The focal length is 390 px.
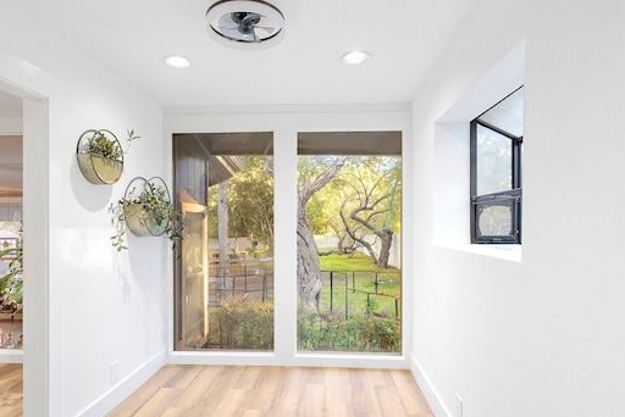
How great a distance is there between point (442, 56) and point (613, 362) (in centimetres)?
195

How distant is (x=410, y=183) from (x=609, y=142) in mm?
2363

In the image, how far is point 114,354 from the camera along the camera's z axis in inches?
104

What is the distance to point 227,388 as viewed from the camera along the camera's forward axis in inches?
116

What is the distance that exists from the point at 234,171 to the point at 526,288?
2.65 metres

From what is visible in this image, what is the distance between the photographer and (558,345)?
1194 millimetres

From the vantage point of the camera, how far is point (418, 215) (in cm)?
312

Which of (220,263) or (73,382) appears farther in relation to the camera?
(220,263)

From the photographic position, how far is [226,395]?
2.81 metres

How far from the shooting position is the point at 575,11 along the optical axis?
1.15m

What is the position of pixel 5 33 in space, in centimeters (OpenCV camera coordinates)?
(-141, -80, 181)

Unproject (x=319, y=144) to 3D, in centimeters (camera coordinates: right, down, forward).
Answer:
(6, -56, 349)

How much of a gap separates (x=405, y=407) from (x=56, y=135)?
107 inches

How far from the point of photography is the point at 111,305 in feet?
8.53

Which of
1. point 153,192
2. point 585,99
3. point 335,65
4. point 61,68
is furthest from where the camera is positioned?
point 153,192

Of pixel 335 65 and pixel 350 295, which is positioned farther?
pixel 350 295

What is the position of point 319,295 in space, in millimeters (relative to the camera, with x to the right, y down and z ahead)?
(58, 781, 3465)

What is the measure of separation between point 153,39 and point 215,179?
148cm

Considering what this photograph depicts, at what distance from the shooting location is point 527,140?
145cm

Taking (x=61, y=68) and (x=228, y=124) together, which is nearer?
(x=61, y=68)

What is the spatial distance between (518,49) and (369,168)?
1.97 metres

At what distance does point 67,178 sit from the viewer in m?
2.17

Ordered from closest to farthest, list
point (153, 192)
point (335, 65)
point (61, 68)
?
point (61, 68), point (335, 65), point (153, 192)
